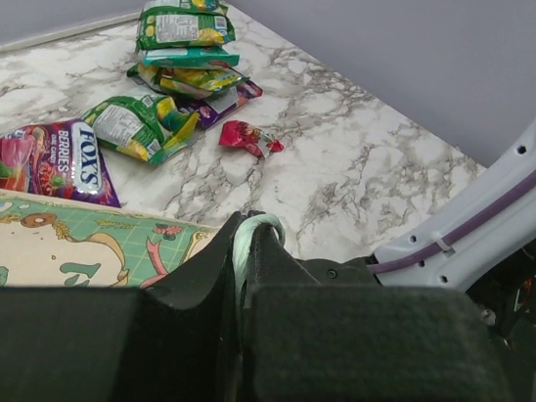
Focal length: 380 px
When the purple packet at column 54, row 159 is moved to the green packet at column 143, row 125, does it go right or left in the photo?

Right

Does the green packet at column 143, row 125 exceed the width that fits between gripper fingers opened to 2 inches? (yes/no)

Yes

